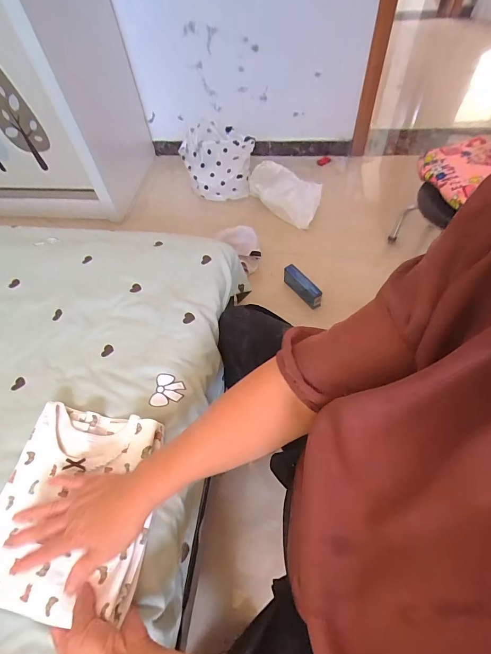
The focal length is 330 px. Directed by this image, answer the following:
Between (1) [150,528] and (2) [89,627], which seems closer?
(2) [89,627]

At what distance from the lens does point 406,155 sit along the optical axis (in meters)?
1.728

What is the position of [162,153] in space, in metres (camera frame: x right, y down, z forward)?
(-0.530, -1.106, 2.088)

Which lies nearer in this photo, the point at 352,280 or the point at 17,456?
the point at 17,456

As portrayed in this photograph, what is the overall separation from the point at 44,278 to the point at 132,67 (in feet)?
5.861

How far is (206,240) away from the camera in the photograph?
73.2cm

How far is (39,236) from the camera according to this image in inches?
32.40

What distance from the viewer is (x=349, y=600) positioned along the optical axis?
0.215m

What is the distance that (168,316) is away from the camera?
0.628 meters

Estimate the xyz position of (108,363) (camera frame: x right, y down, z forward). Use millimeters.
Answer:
(-246, 66, 589)

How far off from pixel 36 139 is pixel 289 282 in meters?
1.264

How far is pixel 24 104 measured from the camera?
1.315m

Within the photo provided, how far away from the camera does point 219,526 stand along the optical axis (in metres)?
0.860

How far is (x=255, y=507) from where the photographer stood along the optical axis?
2.921ft

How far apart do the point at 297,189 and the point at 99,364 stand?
1167 mm

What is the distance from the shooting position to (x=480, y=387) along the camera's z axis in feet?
0.586

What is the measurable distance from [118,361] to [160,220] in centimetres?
135.8

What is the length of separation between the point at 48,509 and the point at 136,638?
0.177 m

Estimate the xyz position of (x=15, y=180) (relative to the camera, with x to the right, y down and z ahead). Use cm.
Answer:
(-112.6, -71.6, 160.1)

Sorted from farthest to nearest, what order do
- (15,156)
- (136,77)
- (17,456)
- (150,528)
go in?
(136,77) > (15,156) > (17,456) > (150,528)

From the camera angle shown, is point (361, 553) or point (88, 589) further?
point (88, 589)

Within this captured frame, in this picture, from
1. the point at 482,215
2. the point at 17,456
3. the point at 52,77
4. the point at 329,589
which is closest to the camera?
the point at 482,215

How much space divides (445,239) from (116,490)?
0.410 meters
